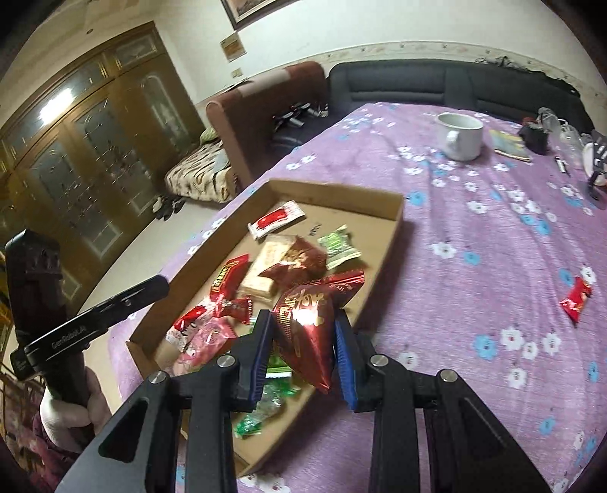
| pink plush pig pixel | Not in this picture |
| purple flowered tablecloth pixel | (474,266) |
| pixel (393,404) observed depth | 0.054m |
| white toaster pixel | Not found |
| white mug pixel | (460,135) |
